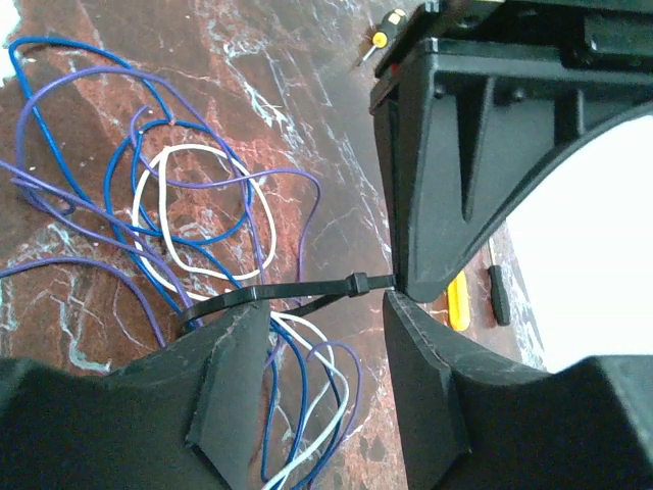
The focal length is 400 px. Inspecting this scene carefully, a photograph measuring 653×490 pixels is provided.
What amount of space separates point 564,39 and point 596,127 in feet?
0.107

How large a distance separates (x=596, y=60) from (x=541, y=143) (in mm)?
29

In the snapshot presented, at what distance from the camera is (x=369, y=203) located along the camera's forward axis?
0.313m

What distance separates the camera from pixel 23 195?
0.440ft

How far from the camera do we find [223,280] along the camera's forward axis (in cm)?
18.6

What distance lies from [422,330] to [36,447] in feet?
0.260

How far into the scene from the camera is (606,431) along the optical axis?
0.111ft

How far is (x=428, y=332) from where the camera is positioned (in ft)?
0.320

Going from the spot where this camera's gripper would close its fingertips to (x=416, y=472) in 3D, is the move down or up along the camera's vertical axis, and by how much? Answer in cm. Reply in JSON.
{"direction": "down", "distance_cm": 3.4}

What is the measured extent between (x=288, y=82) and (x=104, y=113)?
5.58 inches

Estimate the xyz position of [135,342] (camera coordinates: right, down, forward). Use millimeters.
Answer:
(-72, 35, 147)

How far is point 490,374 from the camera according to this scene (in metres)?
0.068

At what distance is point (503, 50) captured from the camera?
12.6 cm

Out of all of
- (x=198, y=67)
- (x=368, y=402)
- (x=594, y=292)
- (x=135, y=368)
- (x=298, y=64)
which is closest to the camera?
(x=135, y=368)

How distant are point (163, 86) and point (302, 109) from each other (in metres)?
0.108

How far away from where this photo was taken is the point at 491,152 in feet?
0.465

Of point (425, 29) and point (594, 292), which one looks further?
point (594, 292)

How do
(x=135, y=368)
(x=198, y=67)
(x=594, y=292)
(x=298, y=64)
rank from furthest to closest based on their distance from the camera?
(x=594, y=292), (x=298, y=64), (x=198, y=67), (x=135, y=368)

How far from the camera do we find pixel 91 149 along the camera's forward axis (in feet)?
0.513

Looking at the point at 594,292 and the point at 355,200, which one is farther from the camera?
the point at 594,292

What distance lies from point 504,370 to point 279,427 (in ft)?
0.464

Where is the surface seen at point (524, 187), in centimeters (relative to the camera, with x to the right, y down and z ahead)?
(7.0, -2.2, 14.2)

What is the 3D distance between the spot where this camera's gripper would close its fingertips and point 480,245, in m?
0.063

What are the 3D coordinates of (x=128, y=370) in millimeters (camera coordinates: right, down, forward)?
(-37, 22, 72)

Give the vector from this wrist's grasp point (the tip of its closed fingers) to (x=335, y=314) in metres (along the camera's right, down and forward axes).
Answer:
(0.009, 0.022, 0.091)

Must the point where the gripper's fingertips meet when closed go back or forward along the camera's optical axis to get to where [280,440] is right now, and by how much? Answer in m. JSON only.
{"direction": "forward", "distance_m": 0.034}
